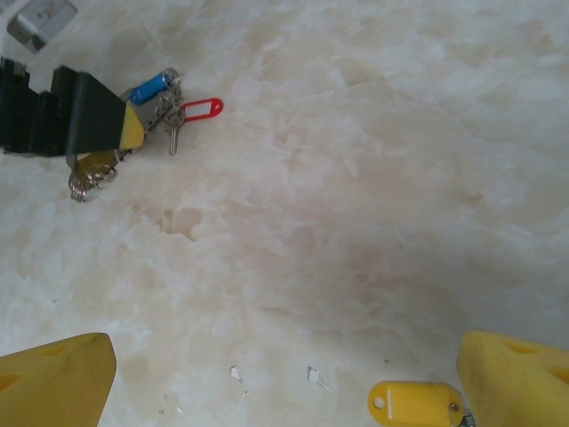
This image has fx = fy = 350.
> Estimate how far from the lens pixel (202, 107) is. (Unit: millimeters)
Approx. 344 mm
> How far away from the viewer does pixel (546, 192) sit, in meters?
Approx. 0.22 m
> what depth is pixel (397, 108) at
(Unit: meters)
Approx. 0.28 m
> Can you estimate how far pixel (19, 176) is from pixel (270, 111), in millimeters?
Approx. 293 mm
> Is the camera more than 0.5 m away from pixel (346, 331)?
No
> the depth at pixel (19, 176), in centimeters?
Approx. 38 cm
